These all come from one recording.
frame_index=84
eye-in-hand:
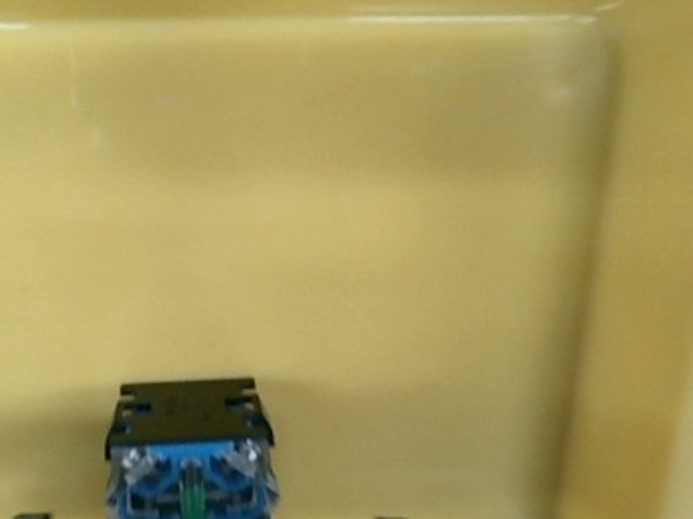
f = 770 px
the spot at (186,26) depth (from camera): 0.157 meters
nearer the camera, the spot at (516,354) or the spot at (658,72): the spot at (658,72)
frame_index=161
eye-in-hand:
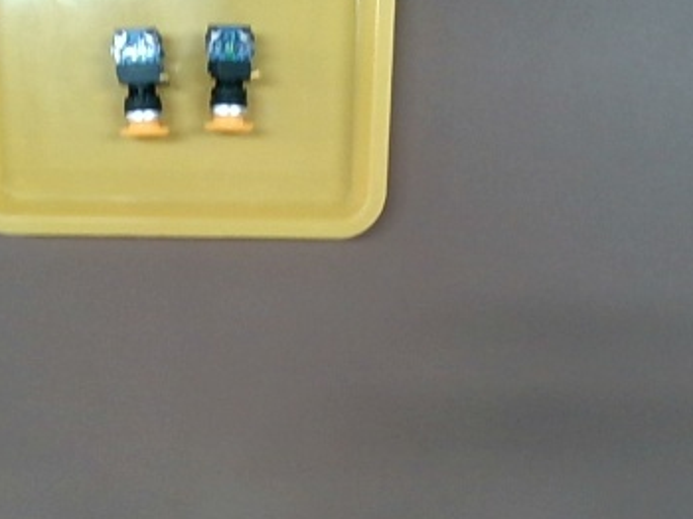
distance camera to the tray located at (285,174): 0.622 meters
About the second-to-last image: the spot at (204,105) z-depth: 0.163 meters
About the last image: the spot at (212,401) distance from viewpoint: 0.652 meters
